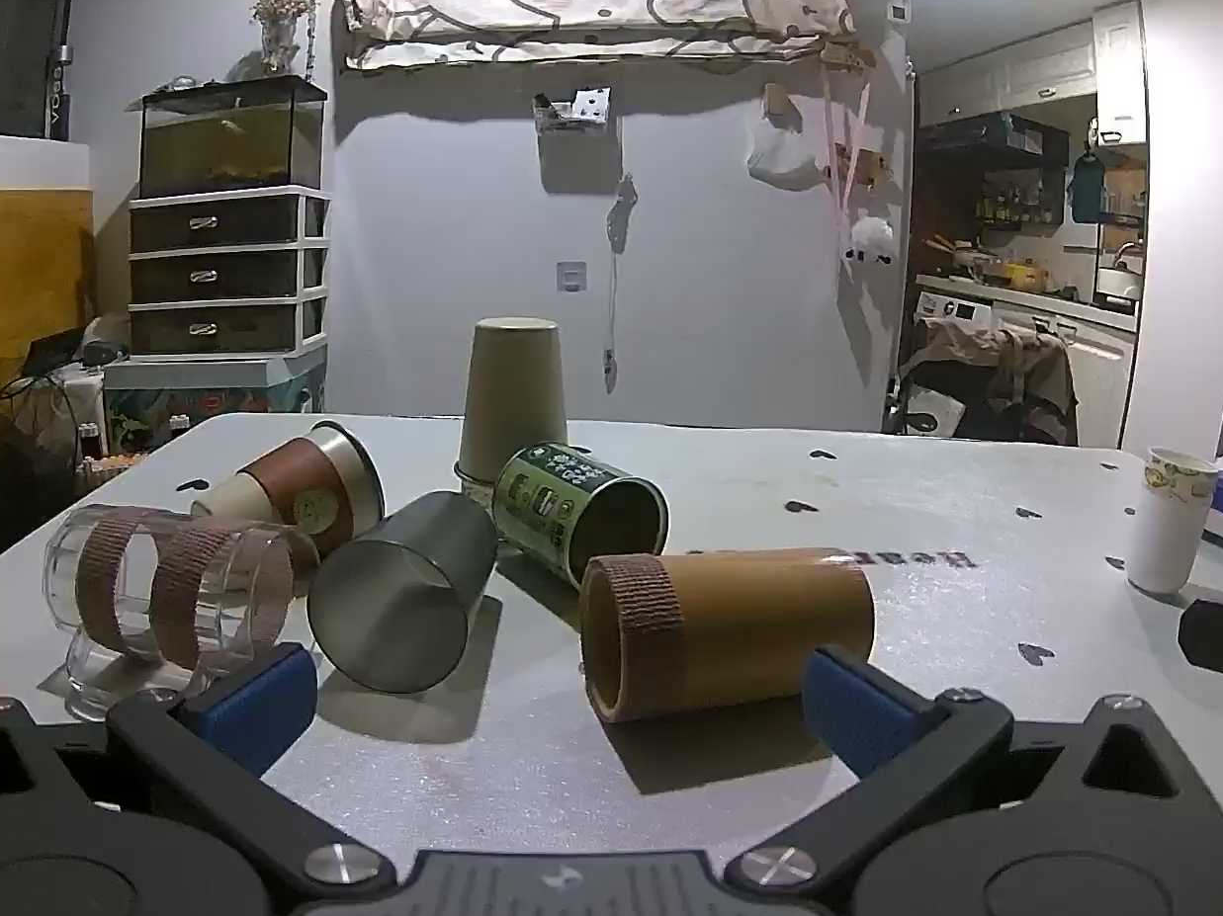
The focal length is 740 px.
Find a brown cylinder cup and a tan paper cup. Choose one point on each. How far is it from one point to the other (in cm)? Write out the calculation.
Brown cylinder cup: at (726, 632), depth ≈ 28.5 cm
Tan paper cup: at (513, 400), depth ≈ 46.8 cm
Difference in the image plane ≈ 14.6 cm
Depth difference = 46.8 - 28.5 = 18.3 cm
Total distance = sqrt(difference in the image plane^2 + depth difference^2) = sqrt(14.6^2 + 18.3^2) = 23.4 cm
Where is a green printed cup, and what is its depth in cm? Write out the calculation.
Location: (577, 514)
Edge pixels: (550, 571), (603, 462)
Size in pixels = sqrt((603 - 550)^2 + (571 - 462)^2) = 121 px
True size ≈ 6.7 cm
Distance = focal length * true size / size in pixels = 740 * 6.7 / 121 = 41.0 cm
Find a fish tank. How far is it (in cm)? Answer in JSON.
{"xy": [231, 138], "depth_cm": 105.7}
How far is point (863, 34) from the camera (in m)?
1.14
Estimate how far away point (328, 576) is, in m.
0.31
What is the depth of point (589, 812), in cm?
25.4
